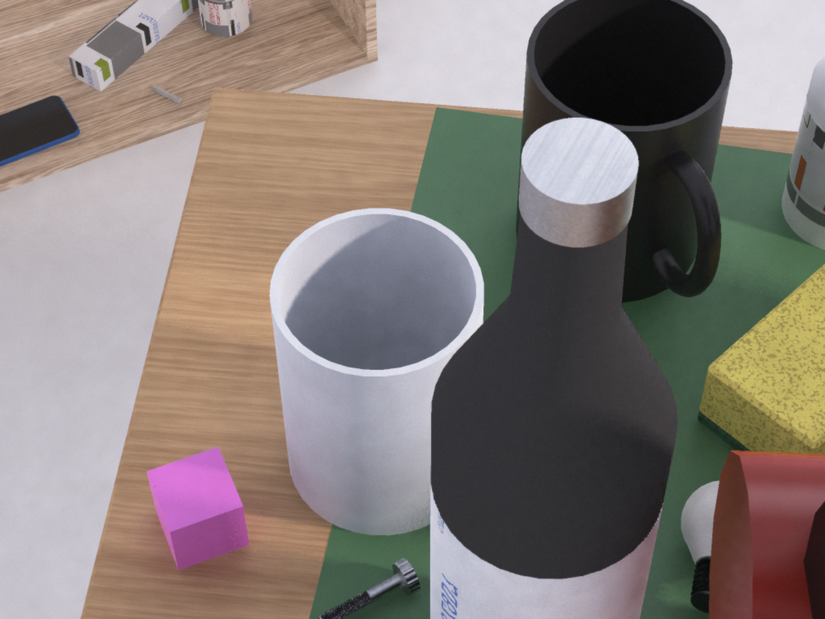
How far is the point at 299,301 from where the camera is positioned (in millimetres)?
702

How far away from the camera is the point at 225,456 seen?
75.4 cm

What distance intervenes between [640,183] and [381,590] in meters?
0.201

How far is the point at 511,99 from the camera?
6.942 feet

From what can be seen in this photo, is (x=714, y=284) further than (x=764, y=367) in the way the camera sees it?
Yes

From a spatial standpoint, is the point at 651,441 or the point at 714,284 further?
the point at 714,284

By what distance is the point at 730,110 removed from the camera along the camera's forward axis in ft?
6.897

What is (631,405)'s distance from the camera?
20.05 inches

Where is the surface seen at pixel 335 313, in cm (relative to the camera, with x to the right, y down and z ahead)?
(-3.2, 0.2, 72.9)

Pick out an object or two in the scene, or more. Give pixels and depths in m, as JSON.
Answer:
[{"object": "mug", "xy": [369, 320], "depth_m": 0.741}, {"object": "block", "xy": [198, 508], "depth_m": 0.702}]

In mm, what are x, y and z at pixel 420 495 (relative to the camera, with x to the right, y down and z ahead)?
(3, 75, 711)

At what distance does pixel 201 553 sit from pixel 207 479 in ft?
0.104

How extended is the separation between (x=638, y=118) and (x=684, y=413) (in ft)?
0.481

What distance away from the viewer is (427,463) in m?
0.694

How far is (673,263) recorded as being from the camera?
777 mm

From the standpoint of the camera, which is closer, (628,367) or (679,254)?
(628,367)

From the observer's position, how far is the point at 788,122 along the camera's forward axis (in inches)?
82.29
